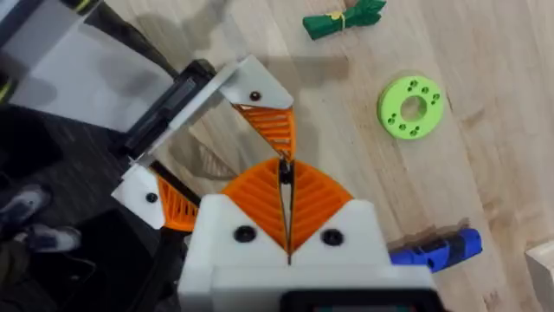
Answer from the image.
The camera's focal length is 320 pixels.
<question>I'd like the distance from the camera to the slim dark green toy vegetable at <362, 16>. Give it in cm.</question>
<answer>I'd estimate 39.7 centimetres.</answer>
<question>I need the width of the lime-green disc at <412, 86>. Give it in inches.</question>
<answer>Somewhere near 3.5 inches.</answer>
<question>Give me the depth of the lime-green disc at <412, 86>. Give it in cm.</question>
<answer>Roughly 43.0 centimetres from the viewpoint.</answer>
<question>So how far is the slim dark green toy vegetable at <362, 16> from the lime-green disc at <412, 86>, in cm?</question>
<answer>Close to 11.7 centimetres.</answer>
